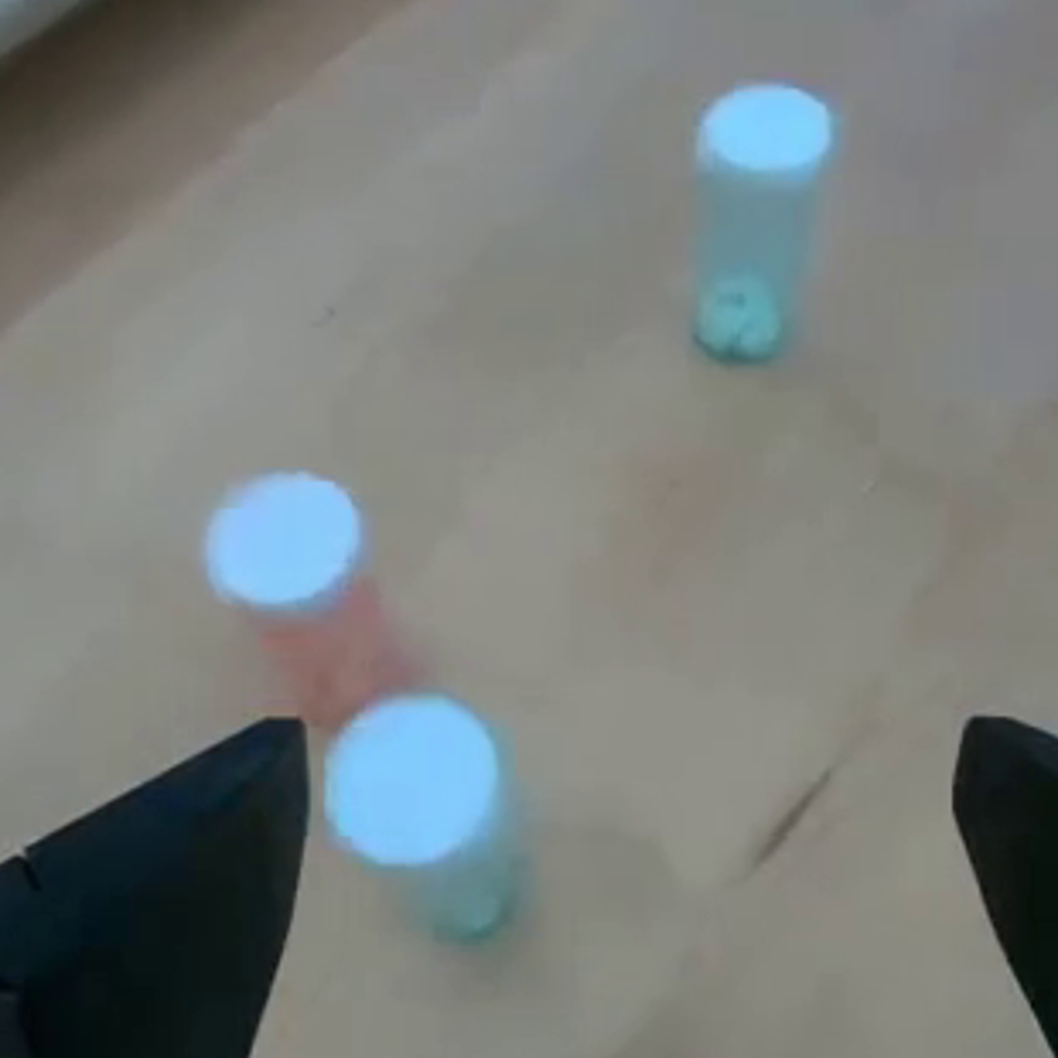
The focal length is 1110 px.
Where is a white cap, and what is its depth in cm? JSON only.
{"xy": [284, 537], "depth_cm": 18.5}
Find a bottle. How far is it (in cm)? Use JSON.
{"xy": [769, 121], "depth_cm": 22.8}
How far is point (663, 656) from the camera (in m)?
0.237
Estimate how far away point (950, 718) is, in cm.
22.7
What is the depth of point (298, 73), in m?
0.341
